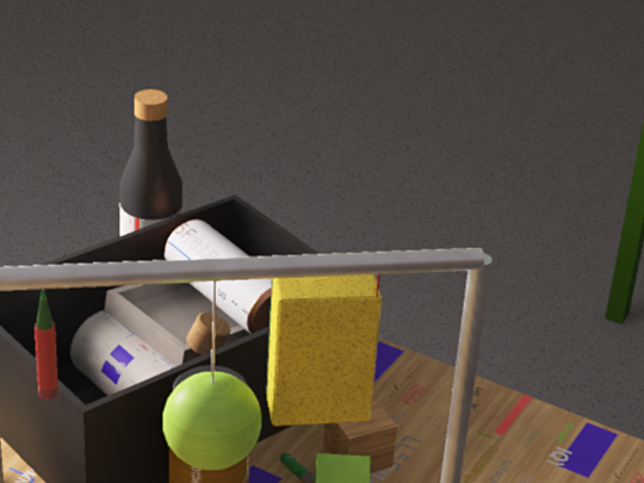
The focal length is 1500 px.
Q: What distance separates the ball located at (211, 421) from the camera (m)?
A: 1.02 m.
Q: Seen from the camera, which is farther off, the sponge located at (322, 348) or the surface at (16, 342)?
A: The surface at (16, 342).
Q: Depth reading at the cylinder located at (203, 333) (m)?
A: 1.29 m.
Q: As seen in the photo, which lies farther from the camera: the surface at (605, 422) or the surface at (134, 326)?
A: The surface at (605, 422).
Q: I'm wondering how far the ball located at (211, 421) is from the sponge located at (322, 348). I need it in m.
A: 0.09 m.
Q: Give the depth of the surface at (259, 440) relative to the camera. I need it in m.
A: 1.35 m.
